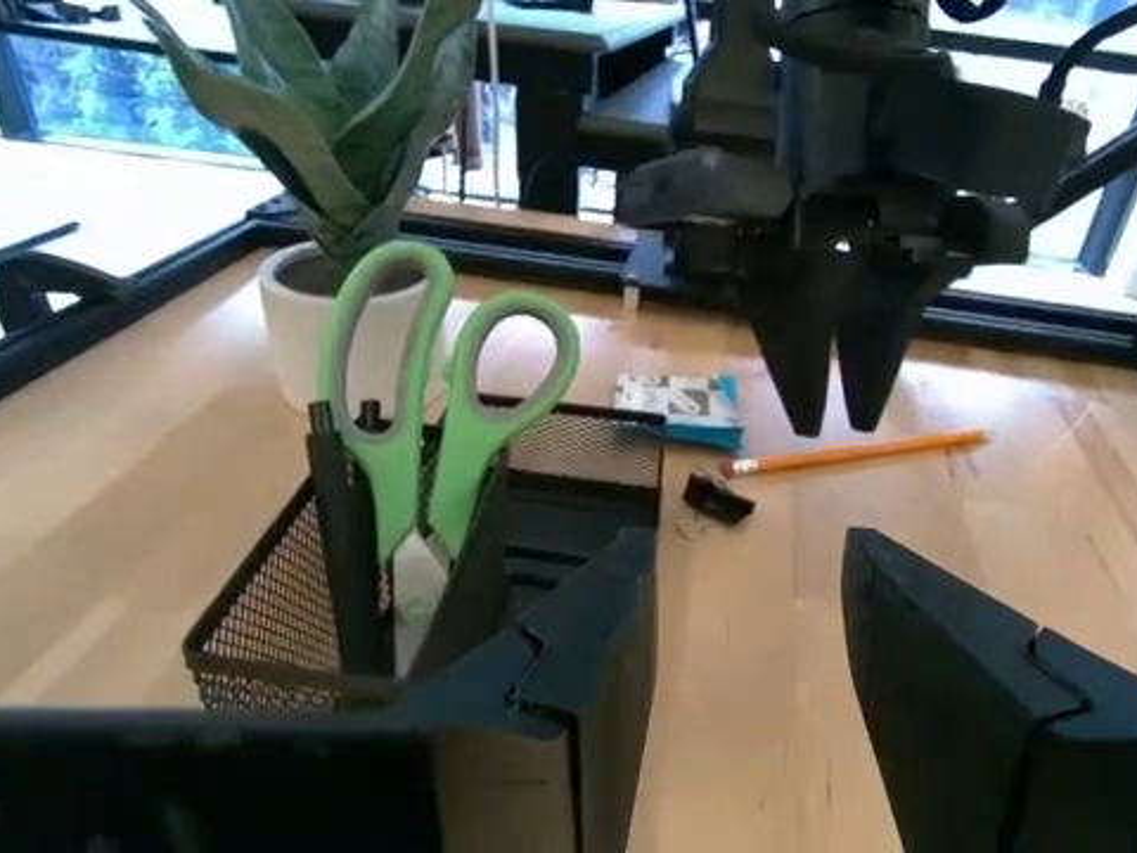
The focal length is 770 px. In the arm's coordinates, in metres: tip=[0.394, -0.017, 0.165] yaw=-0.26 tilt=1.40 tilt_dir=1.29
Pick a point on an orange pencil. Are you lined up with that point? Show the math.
Orange pencil: at (865, 451)
Spot straight below the gripper: below the image
Gap right in the image ≈ 0.119 m
Gap up in the image ≈ 0.309 m
Image right, in the arm's axes = (cos(yaw), sin(yaw)) = (cos(-0.26), sin(-0.26)) = (0.966, -0.257)
Image up, in the arm's axes = (-sin(yaw), cos(yaw)) = (0.257, 0.966)
Move = gap right · image right + gap up · image up = 0.119 · (0.966, -0.257) + 0.309 · (0.257, 0.966) = (0.194, 0.268) m
Goal = tip + move = (0.394, -0.017) + (0.194, 0.268) = (0.588, 0.251) m
Distance to move = √(0.194² + 0.268²) = 0.331 m
Lined up (within 0.02 m)? 0.331 ≥ 0.02, so no
